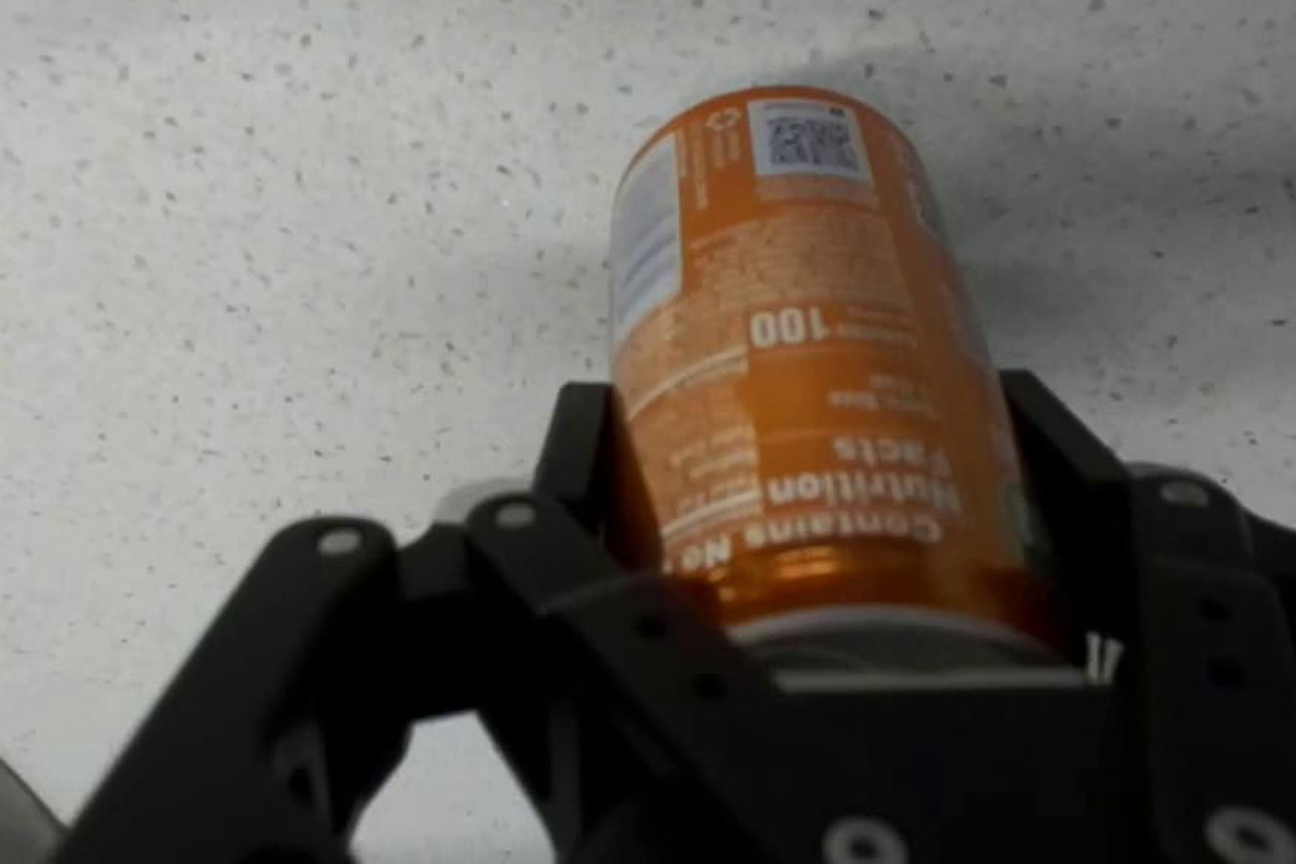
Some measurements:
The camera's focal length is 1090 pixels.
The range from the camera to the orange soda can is 139 mm.
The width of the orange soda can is 52 mm.
